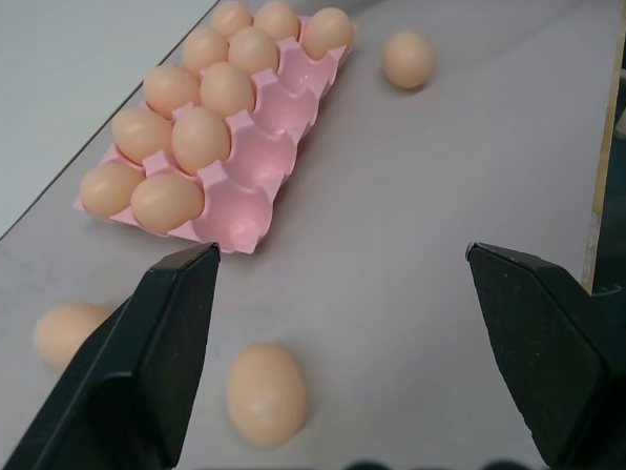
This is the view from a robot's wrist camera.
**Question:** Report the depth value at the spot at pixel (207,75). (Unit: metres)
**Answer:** 0.292 metres

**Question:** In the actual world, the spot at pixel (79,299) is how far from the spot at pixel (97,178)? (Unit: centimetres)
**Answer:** 7.9 centimetres

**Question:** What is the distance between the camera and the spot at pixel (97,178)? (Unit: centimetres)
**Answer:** 26.2 centimetres

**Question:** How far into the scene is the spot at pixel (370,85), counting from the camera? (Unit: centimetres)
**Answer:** 33.1 centimetres

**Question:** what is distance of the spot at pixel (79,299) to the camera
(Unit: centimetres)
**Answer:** 26.3 centimetres

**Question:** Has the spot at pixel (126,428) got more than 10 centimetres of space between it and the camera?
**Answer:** No

